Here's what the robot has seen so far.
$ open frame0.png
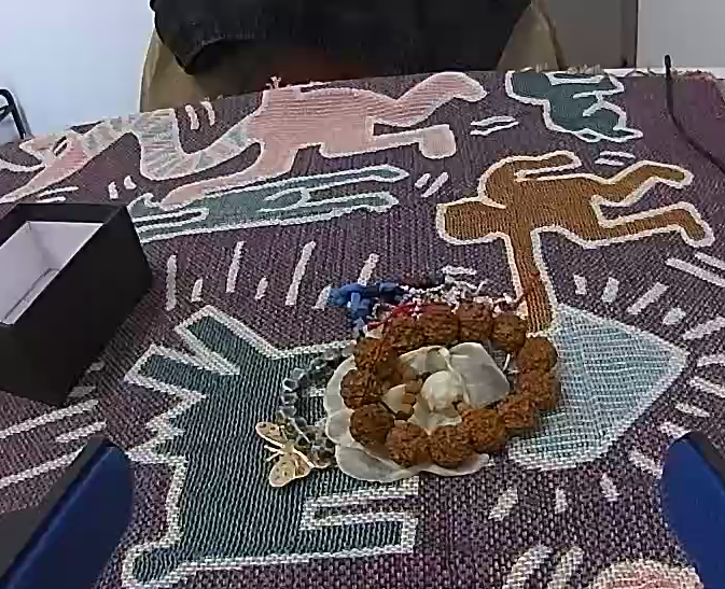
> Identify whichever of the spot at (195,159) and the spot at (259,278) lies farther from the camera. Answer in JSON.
{"value": "spot at (195,159)"}
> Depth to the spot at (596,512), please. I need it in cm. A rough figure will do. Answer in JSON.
{"value_cm": 25}
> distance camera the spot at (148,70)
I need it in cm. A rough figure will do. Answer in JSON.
{"value_cm": 78}
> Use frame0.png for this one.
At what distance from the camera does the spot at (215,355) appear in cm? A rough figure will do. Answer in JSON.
{"value_cm": 36}
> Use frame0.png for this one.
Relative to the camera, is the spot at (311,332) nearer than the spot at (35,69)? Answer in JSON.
{"value": true}
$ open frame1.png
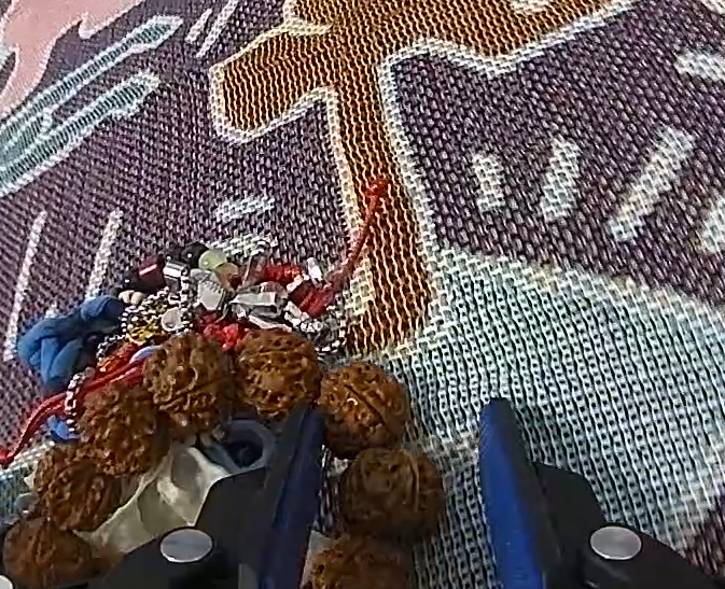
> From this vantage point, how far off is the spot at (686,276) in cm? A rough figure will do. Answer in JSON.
{"value_cm": 12}
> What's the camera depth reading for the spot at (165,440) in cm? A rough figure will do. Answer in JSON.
{"value_cm": 13}
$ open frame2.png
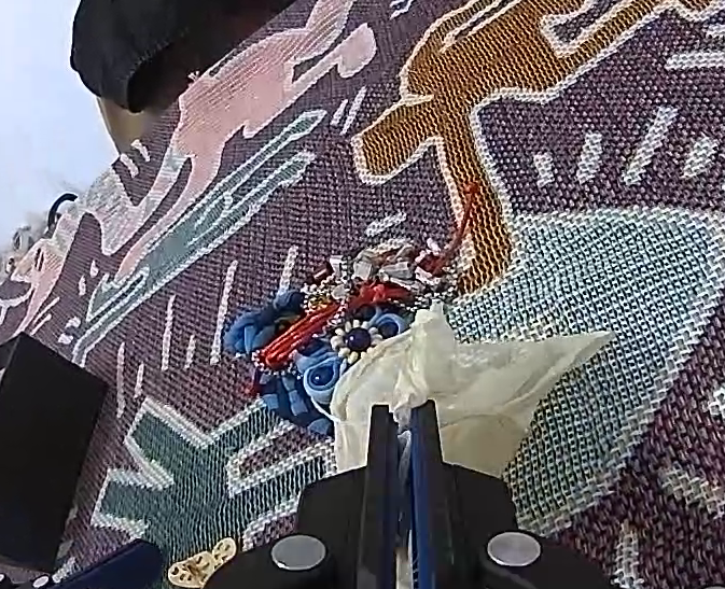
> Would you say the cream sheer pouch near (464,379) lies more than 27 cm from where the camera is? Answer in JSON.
{"value": false}
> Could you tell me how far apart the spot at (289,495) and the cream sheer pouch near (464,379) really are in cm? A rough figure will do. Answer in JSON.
{"value_cm": 10}
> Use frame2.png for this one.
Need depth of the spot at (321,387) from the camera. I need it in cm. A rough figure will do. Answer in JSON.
{"value_cm": 21}
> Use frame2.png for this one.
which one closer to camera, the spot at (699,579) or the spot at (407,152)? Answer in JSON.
{"value": "spot at (699,579)"}
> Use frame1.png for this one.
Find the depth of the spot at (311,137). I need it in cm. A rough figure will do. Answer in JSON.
{"value_cm": 19}
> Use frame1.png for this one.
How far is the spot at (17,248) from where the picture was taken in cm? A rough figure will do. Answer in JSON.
{"value_cm": 23}
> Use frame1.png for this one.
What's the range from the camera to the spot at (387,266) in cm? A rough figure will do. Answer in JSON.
{"value_cm": 16}
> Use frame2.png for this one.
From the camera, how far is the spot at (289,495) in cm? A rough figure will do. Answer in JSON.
{"value_cm": 22}
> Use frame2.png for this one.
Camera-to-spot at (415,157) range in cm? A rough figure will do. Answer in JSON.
{"value_cm": 28}
